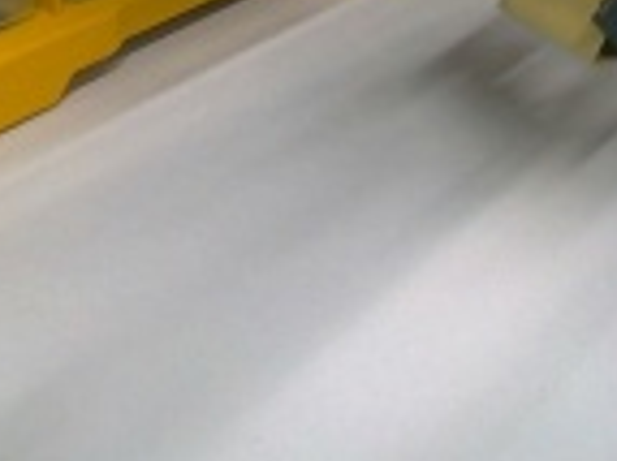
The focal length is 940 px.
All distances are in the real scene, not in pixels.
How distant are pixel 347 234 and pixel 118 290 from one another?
0.062 m

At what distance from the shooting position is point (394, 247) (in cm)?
24.8

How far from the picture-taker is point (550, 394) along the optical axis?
215 millimetres

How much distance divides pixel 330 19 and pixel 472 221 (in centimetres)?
11.8

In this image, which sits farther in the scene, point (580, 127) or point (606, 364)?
point (580, 127)

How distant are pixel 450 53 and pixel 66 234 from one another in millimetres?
155

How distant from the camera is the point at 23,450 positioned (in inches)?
7.58

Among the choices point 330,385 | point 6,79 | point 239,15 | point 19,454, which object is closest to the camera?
point 19,454

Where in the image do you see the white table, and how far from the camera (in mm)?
[347,312], 229 mm

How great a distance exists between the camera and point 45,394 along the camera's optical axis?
204 millimetres

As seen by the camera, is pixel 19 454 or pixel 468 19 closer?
pixel 19 454

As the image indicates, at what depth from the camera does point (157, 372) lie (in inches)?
8.30

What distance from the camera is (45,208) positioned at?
24.9 centimetres

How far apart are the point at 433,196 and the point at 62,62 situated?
0.119m

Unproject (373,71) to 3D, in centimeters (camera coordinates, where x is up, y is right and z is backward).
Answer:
(5.4, 2.1, -31.5)

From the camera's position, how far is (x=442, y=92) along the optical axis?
1.011ft

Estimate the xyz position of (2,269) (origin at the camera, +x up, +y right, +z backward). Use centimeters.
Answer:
(-1.0, -7.7, -23.1)

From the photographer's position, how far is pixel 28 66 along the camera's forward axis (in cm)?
27.1
